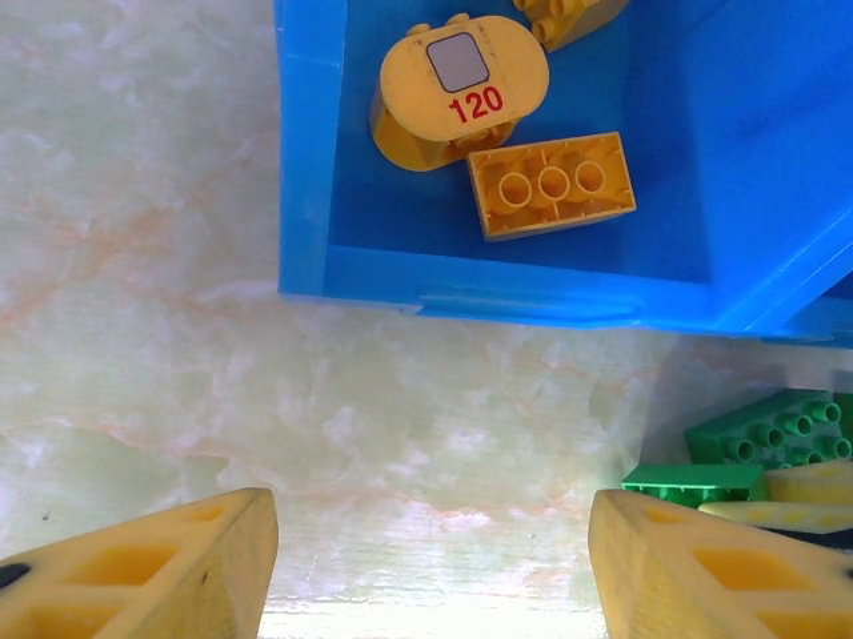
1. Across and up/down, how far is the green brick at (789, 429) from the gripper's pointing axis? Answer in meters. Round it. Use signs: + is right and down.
0.15, 0.08
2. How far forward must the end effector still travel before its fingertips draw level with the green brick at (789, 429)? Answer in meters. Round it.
0.10
